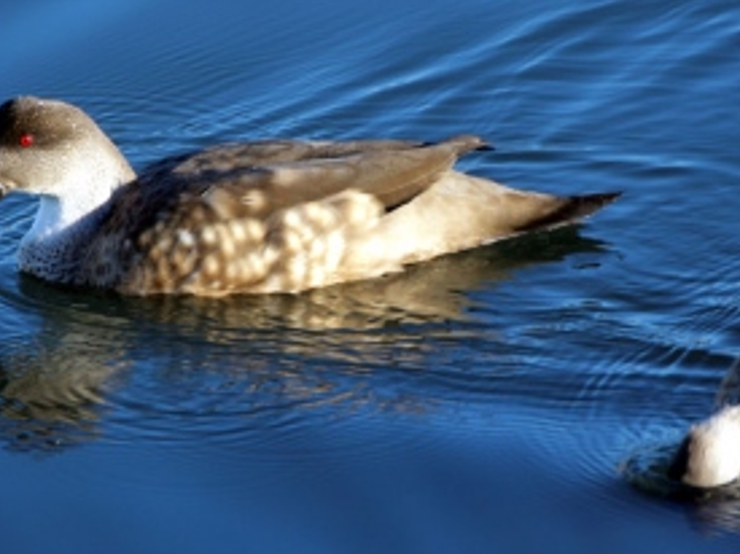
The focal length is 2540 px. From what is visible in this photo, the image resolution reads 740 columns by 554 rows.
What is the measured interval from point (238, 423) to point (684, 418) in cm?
191

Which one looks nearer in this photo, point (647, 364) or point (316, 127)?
point (647, 364)

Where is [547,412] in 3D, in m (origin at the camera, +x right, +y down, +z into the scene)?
(0.75, 0.57, 10.75)

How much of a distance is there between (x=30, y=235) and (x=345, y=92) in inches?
78.0

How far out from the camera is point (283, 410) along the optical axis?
1107 centimetres

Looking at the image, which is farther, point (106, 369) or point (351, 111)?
point (351, 111)

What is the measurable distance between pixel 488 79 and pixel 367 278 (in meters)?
1.80

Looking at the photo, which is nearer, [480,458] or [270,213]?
[480,458]

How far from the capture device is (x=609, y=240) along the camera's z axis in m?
12.5

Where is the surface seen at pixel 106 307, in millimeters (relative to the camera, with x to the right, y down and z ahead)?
(-1306, 153, 12665)

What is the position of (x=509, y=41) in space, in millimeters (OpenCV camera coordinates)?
(782, -1317, 14203)

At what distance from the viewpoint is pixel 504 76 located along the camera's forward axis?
14.0m

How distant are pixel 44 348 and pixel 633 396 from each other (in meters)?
2.98

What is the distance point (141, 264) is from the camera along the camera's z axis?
12735mm

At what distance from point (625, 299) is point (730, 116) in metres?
1.90

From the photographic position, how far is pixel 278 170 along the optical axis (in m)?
12.7

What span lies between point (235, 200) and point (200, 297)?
51 cm

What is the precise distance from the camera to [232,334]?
12.1 m

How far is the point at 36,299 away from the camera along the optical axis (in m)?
12.8

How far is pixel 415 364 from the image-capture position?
37.7ft

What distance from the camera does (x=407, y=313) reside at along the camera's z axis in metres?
12.2
